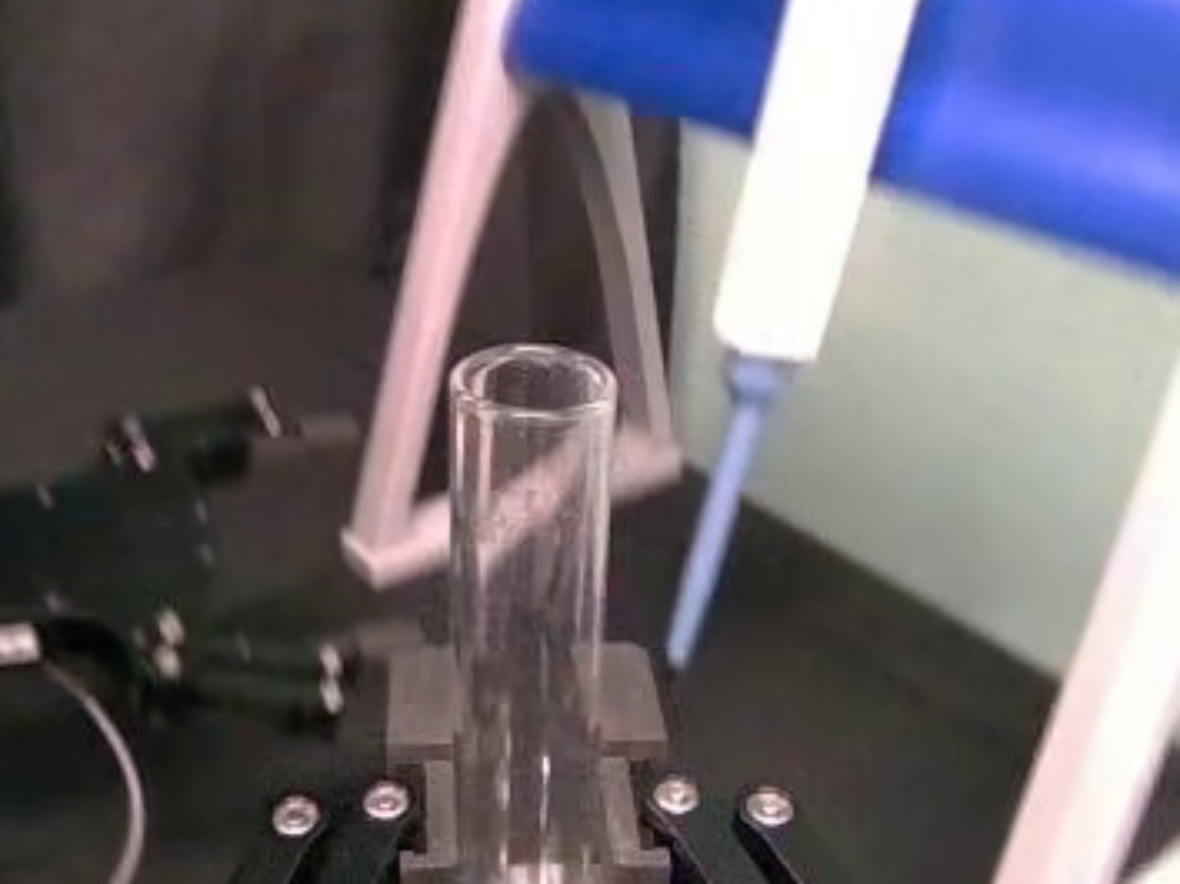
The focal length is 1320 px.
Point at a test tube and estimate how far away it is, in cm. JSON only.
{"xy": [541, 452], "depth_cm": 13.1}
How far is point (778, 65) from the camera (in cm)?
33.5
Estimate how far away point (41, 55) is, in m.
0.728
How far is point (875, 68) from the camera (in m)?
0.325
